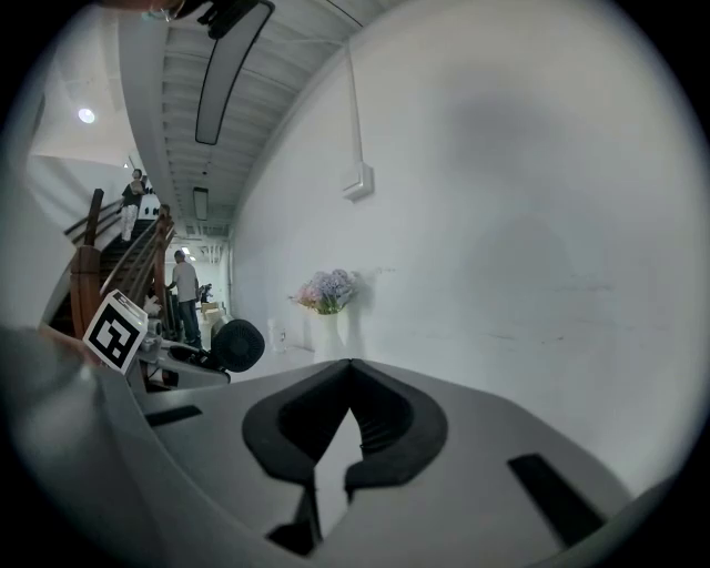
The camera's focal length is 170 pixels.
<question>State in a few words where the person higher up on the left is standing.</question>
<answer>On the staircase</answer>
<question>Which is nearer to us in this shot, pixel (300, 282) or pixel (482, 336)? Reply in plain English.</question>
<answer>Should be pixel (482, 336).</answer>
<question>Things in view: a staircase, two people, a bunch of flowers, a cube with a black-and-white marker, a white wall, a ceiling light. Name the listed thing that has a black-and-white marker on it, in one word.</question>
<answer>Cube</answer>
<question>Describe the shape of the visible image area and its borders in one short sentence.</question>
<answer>The view is a rounded fisheye image with dark, black corners.</answer>
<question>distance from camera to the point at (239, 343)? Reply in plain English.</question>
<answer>It's roughly 19.1 centimetres from the lens.</answer>
